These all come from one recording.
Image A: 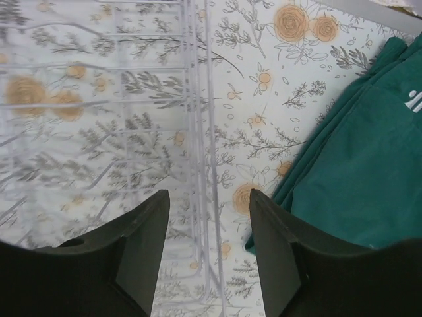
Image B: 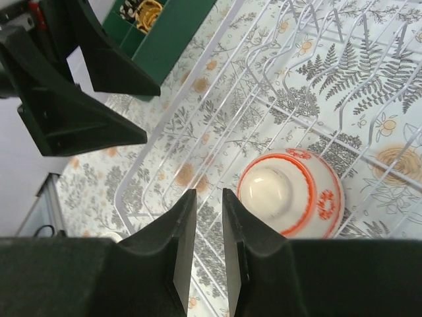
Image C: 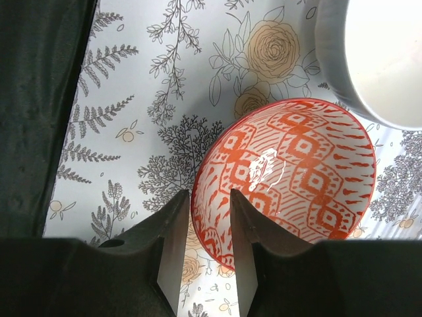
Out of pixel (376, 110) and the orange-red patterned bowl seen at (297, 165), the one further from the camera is the orange-red patterned bowl seen at (297, 165).
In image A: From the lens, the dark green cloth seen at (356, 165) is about 0.278 m away.
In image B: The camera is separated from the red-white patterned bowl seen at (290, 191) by 0.228 m.
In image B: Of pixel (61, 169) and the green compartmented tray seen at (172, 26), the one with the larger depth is pixel (61, 169).
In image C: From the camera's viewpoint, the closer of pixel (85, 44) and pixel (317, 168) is pixel (85, 44).
